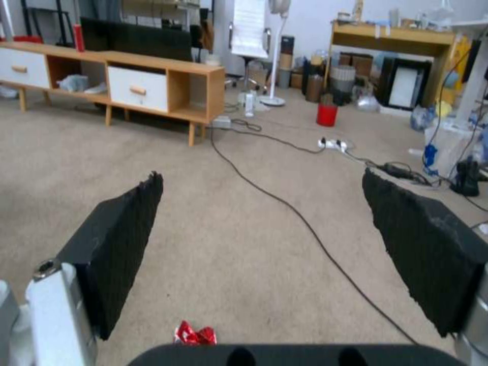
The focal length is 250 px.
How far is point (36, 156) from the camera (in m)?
1.355
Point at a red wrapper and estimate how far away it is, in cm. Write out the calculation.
Pixel: (195, 335)
Edges: (175, 329), (216, 340)
Size in pixels = √((216 − 175)² + (340 − 329)²) = 42 px
Physical size ≈ 10.4 cm
Distance = focal length × physical size / size in pixels = 250 × 10.4 / 42 = 61.9 cm
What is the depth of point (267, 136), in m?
1.969
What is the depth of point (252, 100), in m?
2.397
